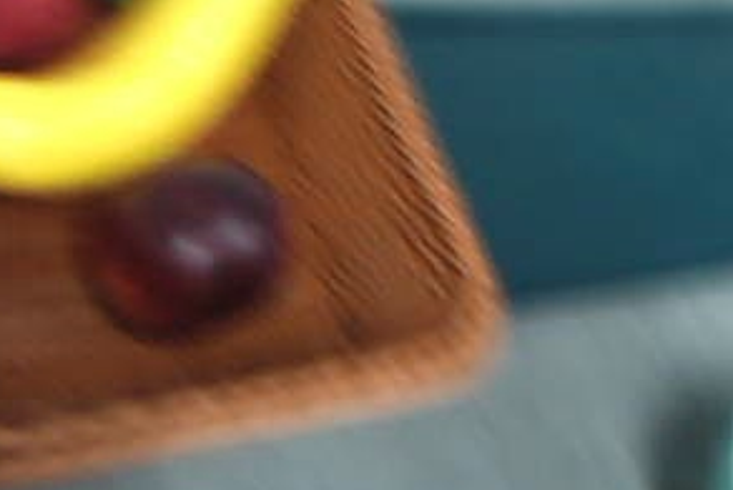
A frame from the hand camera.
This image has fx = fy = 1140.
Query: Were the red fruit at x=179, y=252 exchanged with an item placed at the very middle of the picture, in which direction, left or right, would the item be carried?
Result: Left.
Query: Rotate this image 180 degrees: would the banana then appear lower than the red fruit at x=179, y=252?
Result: Yes.
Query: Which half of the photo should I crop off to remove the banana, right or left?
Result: Left.
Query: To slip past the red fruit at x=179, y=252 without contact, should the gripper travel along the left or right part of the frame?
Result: Right.
